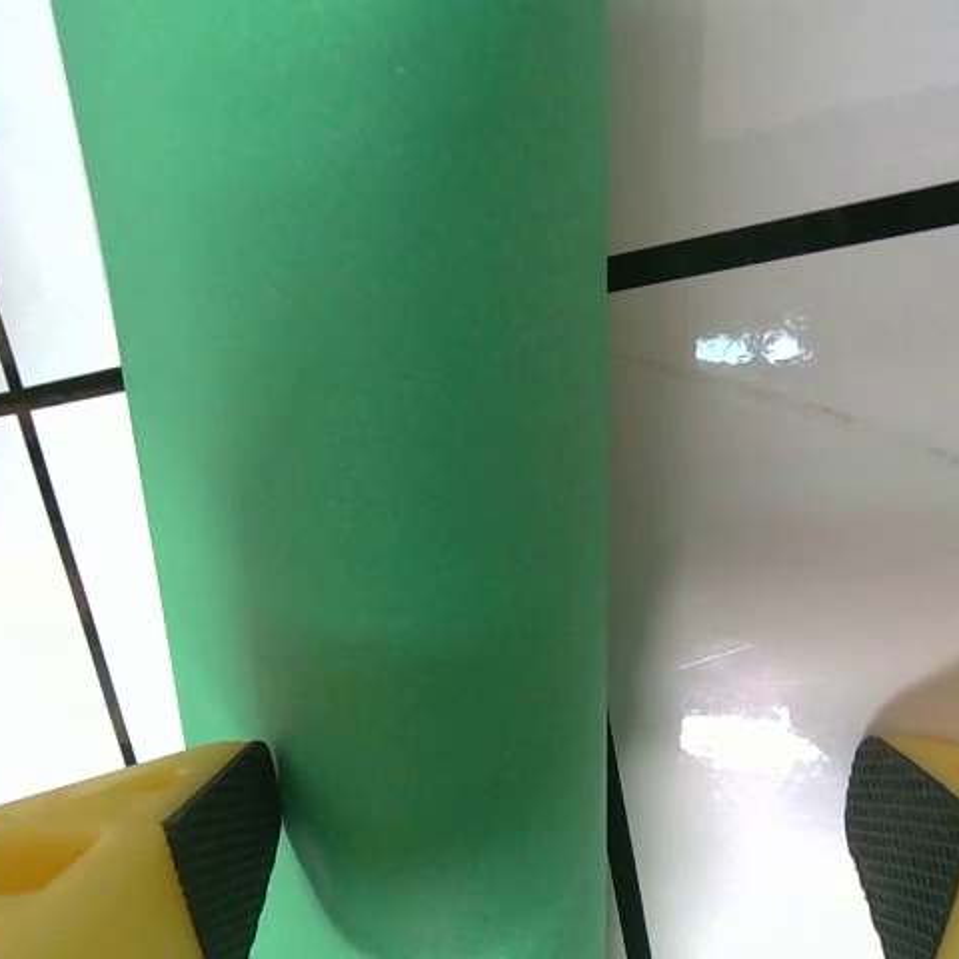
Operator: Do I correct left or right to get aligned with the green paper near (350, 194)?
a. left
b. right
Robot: a
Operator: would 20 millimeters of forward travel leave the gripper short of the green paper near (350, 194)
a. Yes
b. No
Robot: b
